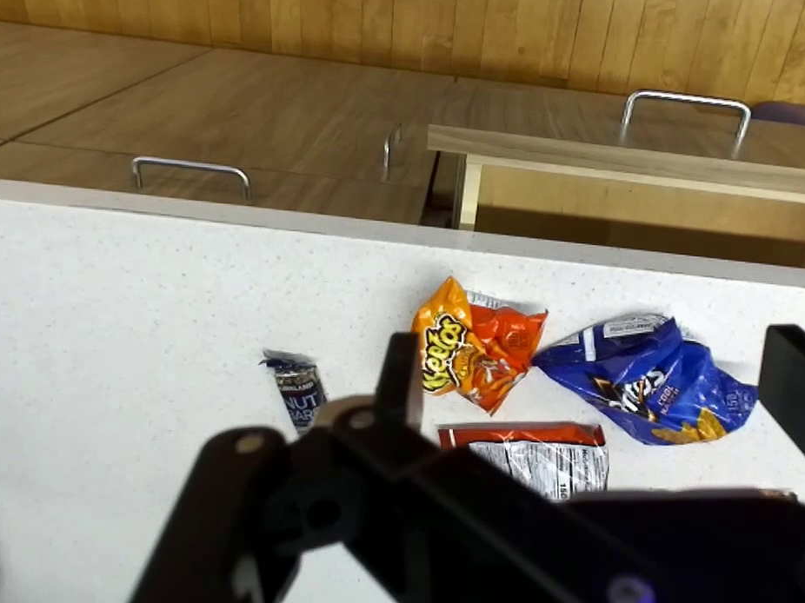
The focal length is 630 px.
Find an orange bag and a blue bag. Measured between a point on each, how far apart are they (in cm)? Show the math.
Orange bag: pixel (480, 339), depth ≈ 47.2 cm
Blue bag: pixel (642, 371), depth ≈ 47.4 cm
Gap across the image ≈ 12.4 cm
Depth gap = 47.4 - 47.2 = 0.2 cm
Total distance = sqrt(gap across the image^2 + depth gap^2) = sqrt(12.4^2 + 0.2^2) = 12.4 cm
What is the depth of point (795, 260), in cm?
64.3
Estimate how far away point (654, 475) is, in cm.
59.0
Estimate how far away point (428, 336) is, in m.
0.457
